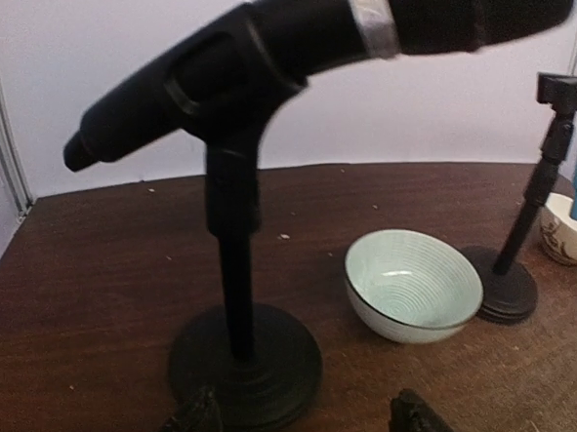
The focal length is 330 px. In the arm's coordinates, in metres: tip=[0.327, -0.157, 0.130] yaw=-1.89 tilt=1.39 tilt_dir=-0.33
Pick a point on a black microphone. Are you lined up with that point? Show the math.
Black microphone: pixel (311, 33)
Where the gripper would land, going straight down: below the picture
Error right in the picture ~ -0.006 m
Error up in the picture ~ 0.056 m
Picture right, in the arm's axes = (cos(yaw), sin(yaw)) = (cos(-1.89), sin(-1.89)) = (-0.314, -0.949)
Picture up, in the arm's axes = (-sin(yaw), cos(yaw)) = (0.949, -0.314)
Move = error right * picture right + error up * picture up = -0.006 * (-0.314, -0.949) + 0.056 * (0.949, -0.314) = (0.055, -0.012) m
Goal = tip + move = (0.327, -0.157) + (0.055, -0.012) = (0.382, -0.169) m
Distance to move = sqrt(0.055**2 + (-0.012)**2) = 0.056 m
Lined up (within 0.02 m)? 0.056 >= 0.02, so no
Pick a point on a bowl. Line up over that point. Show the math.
Bowl: pixel (414, 289)
Where the gripper would land, going straight down: below the picture
Error right in the picture ~ 0.102 m
Error up in the picture ~ 0.155 m
Picture right, in the arm's axes = (cos(yaw), sin(yaw)) = (cos(-1.89), sin(-1.89)) = (-0.314, -0.949)
Picture up, in the arm's axes = (-sin(yaw), cos(yaw)) = (0.949, -0.314)
Move = error right * picture right + error up * picture up = 0.102 * (-0.314, -0.949) + 0.155 * (0.949, -0.314) = (0.115, -0.145) m
Goal = tip + move = (0.327, -0.157) + (0.115, -0.145) = (0.442, -0.302) m
Distance to move = sqrt(0.115**2 + (-0.145)**2) = 0.185 m
Lined up before the move (within 0.02 m)? 0.185 >= 0.02, so no
